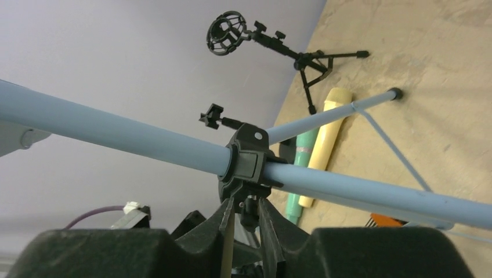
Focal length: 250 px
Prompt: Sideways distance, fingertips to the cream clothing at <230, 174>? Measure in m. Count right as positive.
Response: Cream clothing not visible

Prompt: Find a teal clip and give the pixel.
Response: No teal clip in view

Prompt: sideways offset the black collar knob at <250, 205> vs gripper
Measure in m. Use signs: + is right.
Response: 0.002

